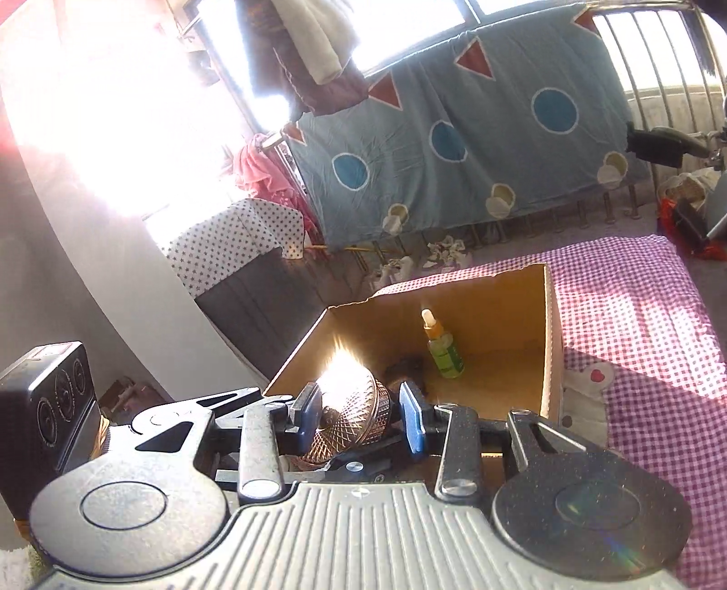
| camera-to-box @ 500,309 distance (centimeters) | 34 |
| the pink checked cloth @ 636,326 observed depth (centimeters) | 29 |
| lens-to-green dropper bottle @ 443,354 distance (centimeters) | 37 |
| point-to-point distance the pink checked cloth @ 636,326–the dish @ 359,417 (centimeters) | 35 |
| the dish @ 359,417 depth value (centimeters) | 13 |
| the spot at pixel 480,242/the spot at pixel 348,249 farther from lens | spot at pixel 348,249 |
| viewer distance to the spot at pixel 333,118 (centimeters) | 146 |
